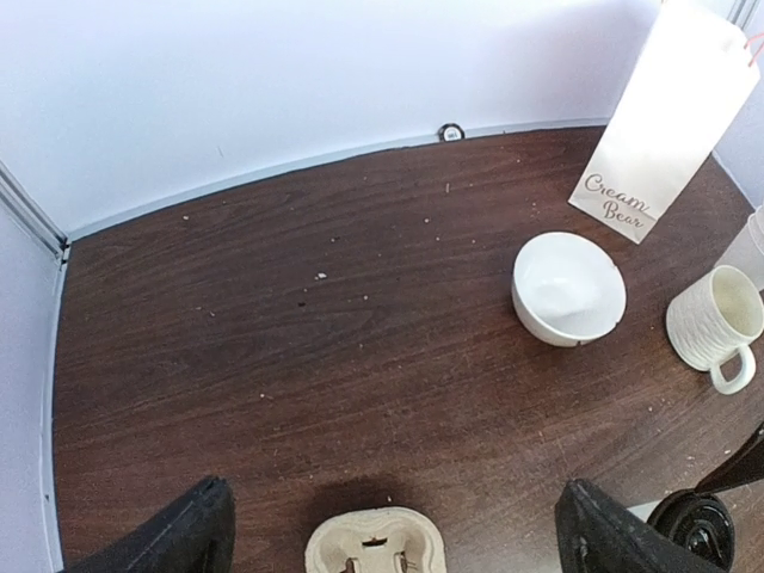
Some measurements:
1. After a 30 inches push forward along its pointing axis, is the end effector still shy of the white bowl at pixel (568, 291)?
No.
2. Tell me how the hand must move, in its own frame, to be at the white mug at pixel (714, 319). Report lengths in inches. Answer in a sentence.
The gripper should go 12.7 inches to the right, 2.5 inches down and 8.7 inches forward.
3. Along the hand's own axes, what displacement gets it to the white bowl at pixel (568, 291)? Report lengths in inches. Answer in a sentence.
Shift 7.2 inches to the right, 2.9 inches down and 12.1 inches forward.
